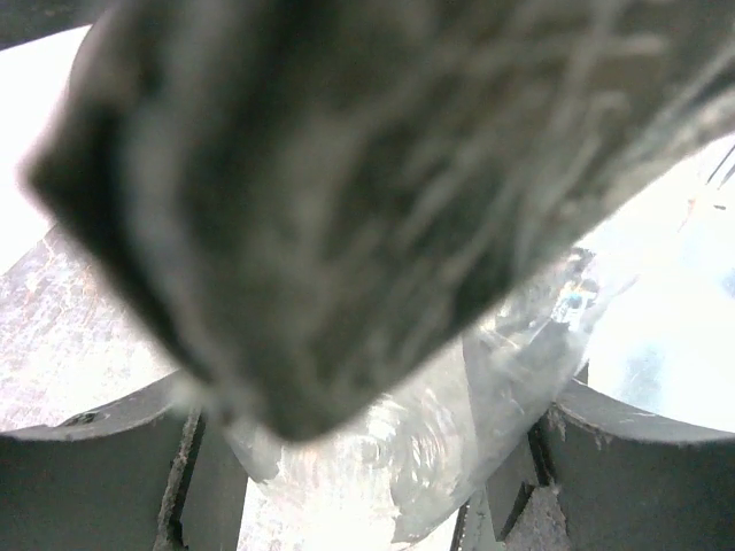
Depth-wise, which is further back, point <712, 308> or point <160, 434>?
Options: point <160, 434> | point <712, 308>
point <712, 308>
What's the depth of point <129, 340> in this frame?
Options: 58.9 cm | 28.4 cm | 122.1 cm | 13.7 cm
58.9 cm
Tell me which of point <54, 254> and point <703, 393> is more distant from the lens.
Options: point <54, 254> | point <703, 393>
point <54, 254>
